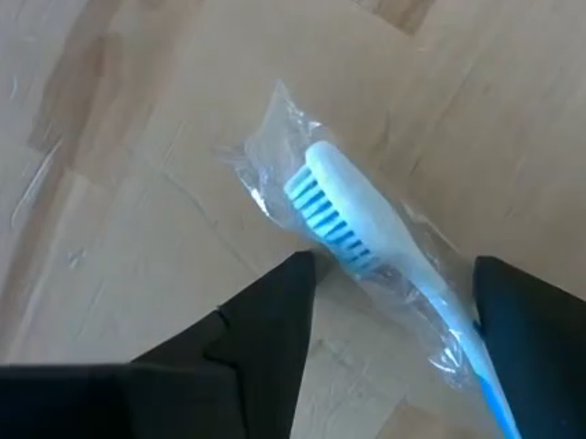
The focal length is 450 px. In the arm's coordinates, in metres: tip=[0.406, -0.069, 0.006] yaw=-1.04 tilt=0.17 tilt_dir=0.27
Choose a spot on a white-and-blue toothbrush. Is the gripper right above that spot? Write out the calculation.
White-and-blue toothbrush: at (357, 225)
Going straight down, the gripper lands at: (394, 273)
Error right in the picture: about -0.010 m
Error up in the picture: about 0.015 m
Picture right, in the arm's axes = (cos(yaw), sin(yaw)) = (cos(-1.04), sin(-1.04)) = (0.506, -0.862)
Picture up, in the arm's axes = (-sin(yaw), cos(yaw)) = (0.862, 0.506)
Move = error right * picture right + error up * picture up = -0.010 * (0.506, -0.862) + 0.015 * (0.862, 0.506) = (0.008, 0.016) m
New position = tip + move = (0.406, -0.069) + (0.008, 0.016) = (0.414, -0.053) m
Distance to move = sqrt(0.008^2 + 0.016^2) = 0.018 m
Lined up (within 0.02 m)? 0.018 < 0.02, so yes
